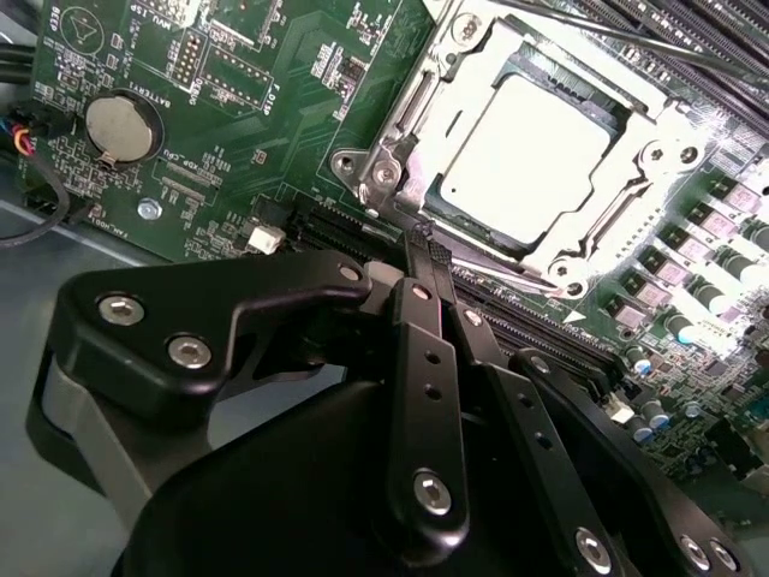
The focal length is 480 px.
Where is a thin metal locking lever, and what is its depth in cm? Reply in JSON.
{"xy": [505, 273], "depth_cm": 17.0}
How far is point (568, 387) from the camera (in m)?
0.116
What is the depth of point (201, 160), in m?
0.155
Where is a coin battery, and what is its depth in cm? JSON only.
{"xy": [120, 126], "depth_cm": 14.4}
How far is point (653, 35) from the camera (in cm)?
13.3
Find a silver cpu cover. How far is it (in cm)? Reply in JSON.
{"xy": [413, 113], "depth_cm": 14.0}
